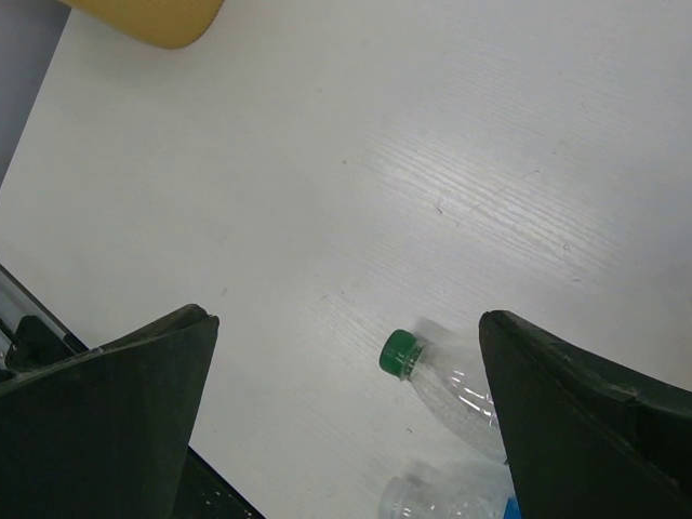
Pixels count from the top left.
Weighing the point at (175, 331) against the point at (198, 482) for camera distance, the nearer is the point at (175, 331).
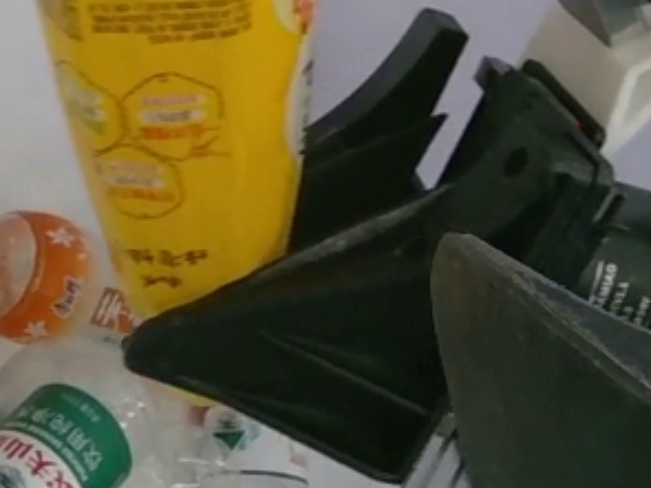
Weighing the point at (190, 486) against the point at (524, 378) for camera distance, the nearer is the point at (524, 378).
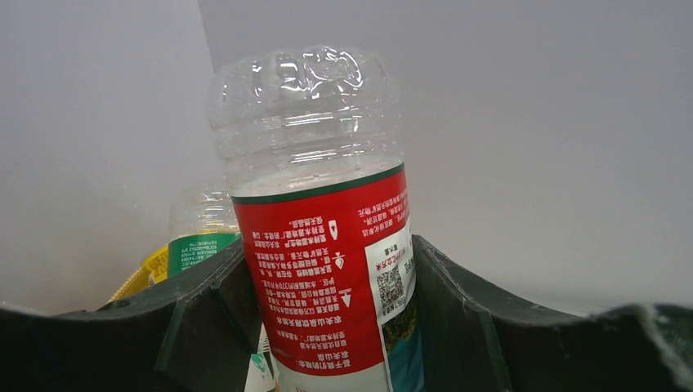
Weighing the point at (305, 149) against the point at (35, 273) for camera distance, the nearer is the point at (305, 149).
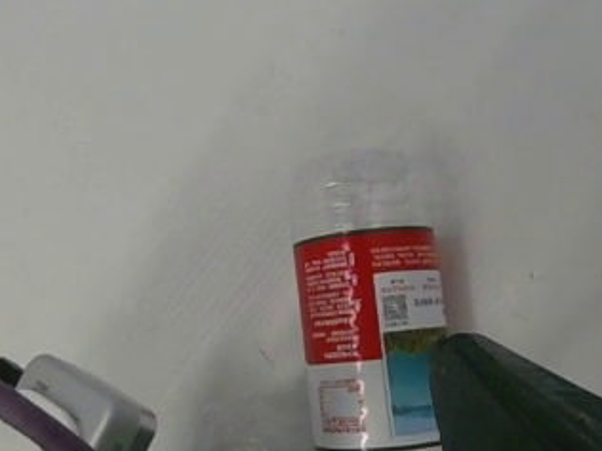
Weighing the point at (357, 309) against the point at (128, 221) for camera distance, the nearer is the point at (357, 309).
